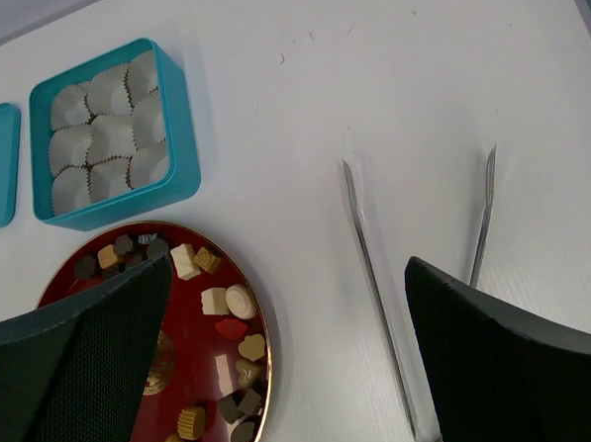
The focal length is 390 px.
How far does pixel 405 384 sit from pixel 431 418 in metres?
0.034

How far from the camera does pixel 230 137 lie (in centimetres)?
44.7

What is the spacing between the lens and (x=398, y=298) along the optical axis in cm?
36.3

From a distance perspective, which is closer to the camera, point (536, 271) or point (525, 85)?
point (536, 271)

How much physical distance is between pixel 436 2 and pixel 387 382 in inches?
15.39

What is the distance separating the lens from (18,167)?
532 mm

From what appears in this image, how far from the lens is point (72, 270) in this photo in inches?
17.76

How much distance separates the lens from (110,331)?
0.101m

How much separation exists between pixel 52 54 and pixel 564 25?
64.3 centimetres

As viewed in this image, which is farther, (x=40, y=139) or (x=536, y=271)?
(x=40, y=139)

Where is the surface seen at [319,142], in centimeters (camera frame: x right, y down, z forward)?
(2.5, -8.4, 41.5)

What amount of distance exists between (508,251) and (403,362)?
0.137 metres

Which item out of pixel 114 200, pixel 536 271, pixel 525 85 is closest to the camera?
pixel 536 271

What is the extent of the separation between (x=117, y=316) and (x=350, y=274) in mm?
294

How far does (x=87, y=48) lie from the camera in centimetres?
54.0

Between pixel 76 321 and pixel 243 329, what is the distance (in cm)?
30.7

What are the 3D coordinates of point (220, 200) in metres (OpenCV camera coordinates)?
(-0.084, -0.023, 0.434)

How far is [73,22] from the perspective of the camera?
22.03 inches

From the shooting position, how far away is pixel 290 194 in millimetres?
413

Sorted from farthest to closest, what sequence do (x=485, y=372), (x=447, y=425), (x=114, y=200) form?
(x=114, y=200) → (x=447, y=425) → (x=485, y=372)

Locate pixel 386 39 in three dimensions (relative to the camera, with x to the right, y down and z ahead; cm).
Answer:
(9.9, -19.8, 41.8)

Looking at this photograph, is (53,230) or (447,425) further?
(53,230)

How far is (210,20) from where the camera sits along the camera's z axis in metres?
0.489
